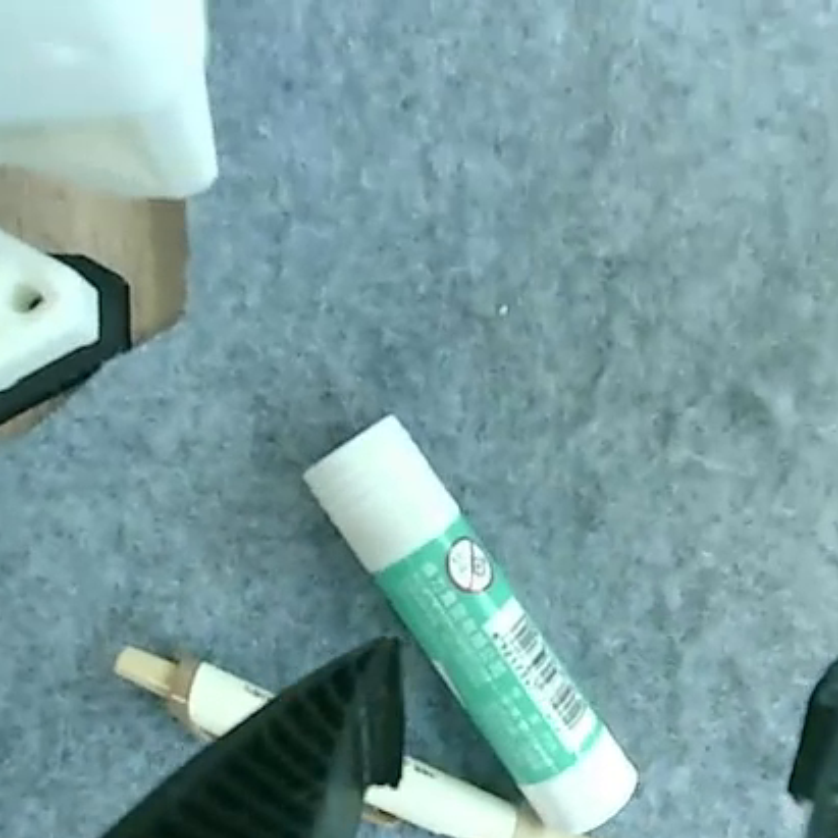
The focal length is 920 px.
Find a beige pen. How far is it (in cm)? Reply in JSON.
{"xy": [211, 702], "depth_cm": 15.8}
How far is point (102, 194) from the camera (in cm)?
16.4
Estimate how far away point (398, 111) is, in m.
0.17
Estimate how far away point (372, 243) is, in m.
0.17
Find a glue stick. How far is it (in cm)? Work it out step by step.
Position in the image: (378, 488)
Opposite edges: (345, 442), (608, 819)
Span in the image = √((608 - 345)² + (819 - 442)²) = 460 px
Physical span ≈ 8.0 cm
Distance from the camera = focal length · physical span / span in the image = 920 · 8.0 / 460 = 16.0 cm
